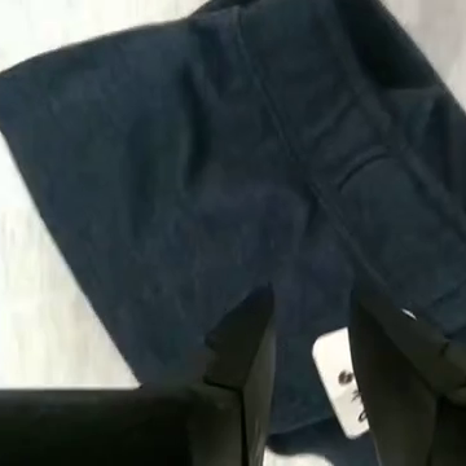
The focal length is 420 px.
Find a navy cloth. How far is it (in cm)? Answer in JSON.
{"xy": [251, 150], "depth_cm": 19.6}
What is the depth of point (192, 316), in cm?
18.6
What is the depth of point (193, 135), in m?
0.194
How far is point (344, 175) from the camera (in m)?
0.193
